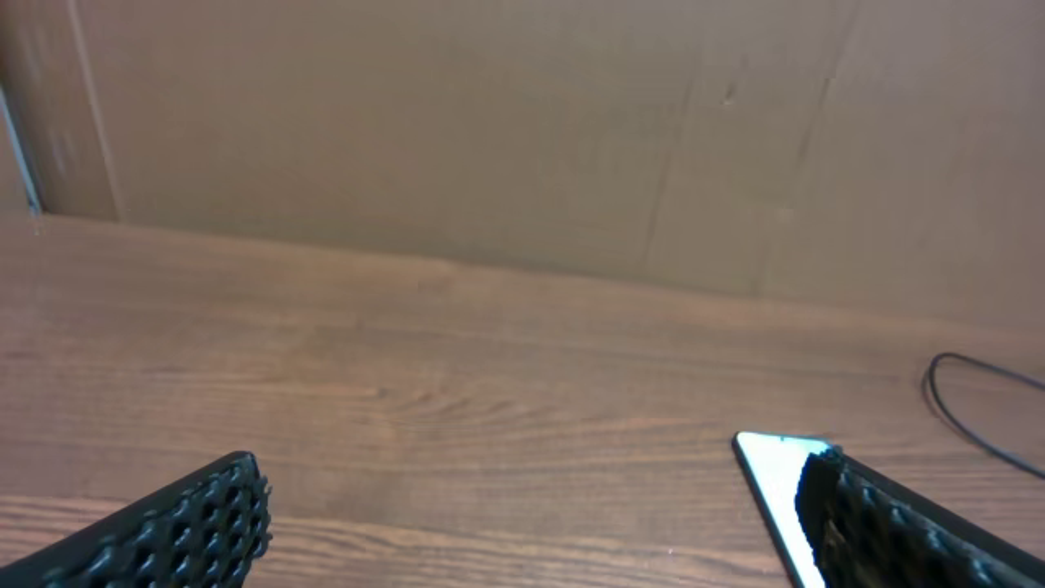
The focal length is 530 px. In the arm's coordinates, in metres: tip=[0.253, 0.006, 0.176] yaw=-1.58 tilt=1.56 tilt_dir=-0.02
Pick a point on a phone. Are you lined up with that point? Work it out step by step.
Phone: at (774, 471)
Spot straight below the gripper: below the picture
Gap right in the picture ≈ 0.204 m
Gap up in the picture ≈ 0.202 m
Picture right, in the arm's axes = (cos(yaw), sin(yaw)) = (cos(-1.58), sin(-1.58)) = (-0.009, -1.000)
Picture up, in the arm's axes = (-sin(yaw), cos(yaw)) = (1.000, -0.009)
Move = gap right × picture right + gap up × picture up = 0.204 × (-0.009, -1.000) + 0.202 × (1.000, -0.009) = (0.200, -0.206) m
Goal = tip + move = (0.253, 0.006) + (0.200, -0.206) = (0.453, -0.200) m
Length of the move = √(0.200² + (-0.206)²) = 0.287 m
Lined up (within 0.02 m)? 0.287 ≥ 0.02, so no
